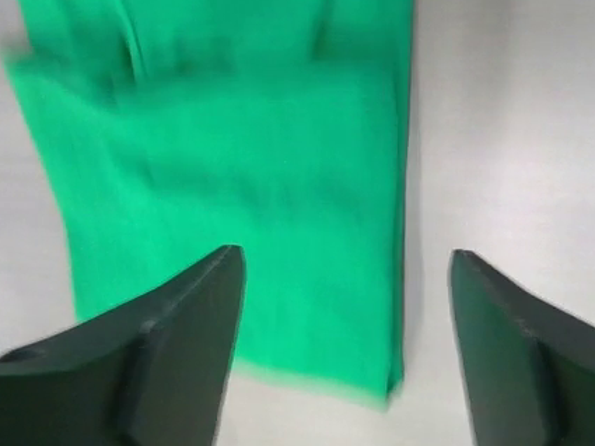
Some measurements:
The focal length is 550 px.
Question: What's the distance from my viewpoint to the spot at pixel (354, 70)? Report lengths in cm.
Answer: 22.5 cm

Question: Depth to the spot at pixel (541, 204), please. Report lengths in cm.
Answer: 22.1 cm

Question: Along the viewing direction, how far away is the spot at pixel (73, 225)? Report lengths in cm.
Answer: 35.6 cm

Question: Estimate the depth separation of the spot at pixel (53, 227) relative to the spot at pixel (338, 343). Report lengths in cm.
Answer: 7.2 cm

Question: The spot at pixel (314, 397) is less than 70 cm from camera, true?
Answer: Yes

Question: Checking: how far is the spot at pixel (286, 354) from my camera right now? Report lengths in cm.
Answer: 32.3 cm

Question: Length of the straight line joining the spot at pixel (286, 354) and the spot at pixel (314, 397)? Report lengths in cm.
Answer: 3.7 cm

